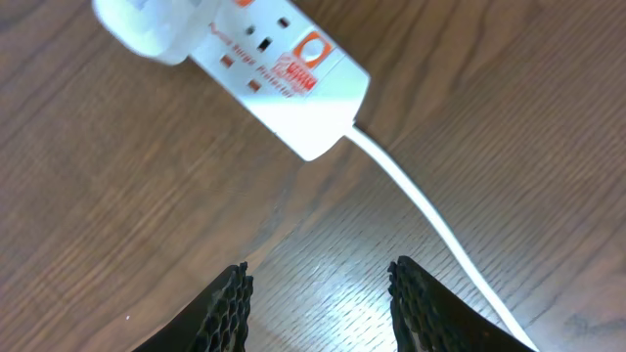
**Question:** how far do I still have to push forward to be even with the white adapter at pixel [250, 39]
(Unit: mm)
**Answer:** 134

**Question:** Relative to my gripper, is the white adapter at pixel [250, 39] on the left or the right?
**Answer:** left

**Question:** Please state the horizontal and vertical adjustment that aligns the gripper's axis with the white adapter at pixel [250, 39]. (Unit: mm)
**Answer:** 36 left, 66 up

